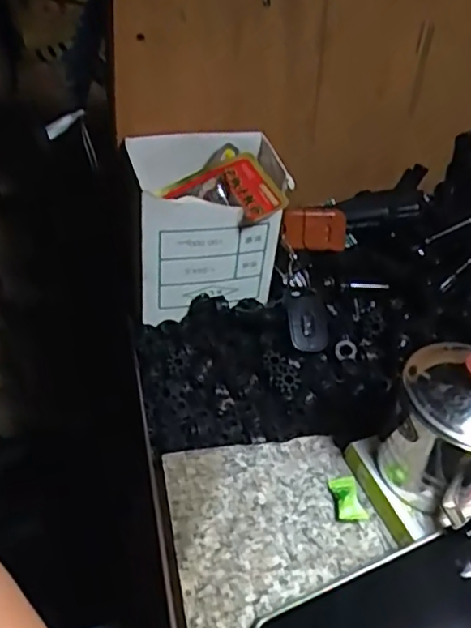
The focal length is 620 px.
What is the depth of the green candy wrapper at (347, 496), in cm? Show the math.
Edge pixels: (341, 476), (353, 521)
Real span ≈ 3.1 cm
Apparent span = sqrt((353 - 341)^2 + (521 - 476)^2) = 47 px
Distance from the camera = focal length * real span / apparent span = 620 * 3.1 / 47 = 40.9 cm
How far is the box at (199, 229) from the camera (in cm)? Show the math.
Edge pixels: (179, 133), (179, 320)
Real span ≈ 15.9 cm
Apparent span = 320 - 133 = 187 px
Distance from the camera = focal length * real span / apparent span = 620 * 15.9 / 187 = 52.7 cm
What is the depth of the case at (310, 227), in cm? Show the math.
Edge pixels: (282, 228), (346, 228)
Real span ≈ 5.7 cm
Apparent span = 346 - 282 = 64 px
Distance from the camera = focal length * real span / apparent span = 620 * 5.7 / 64 = 55.2 cm
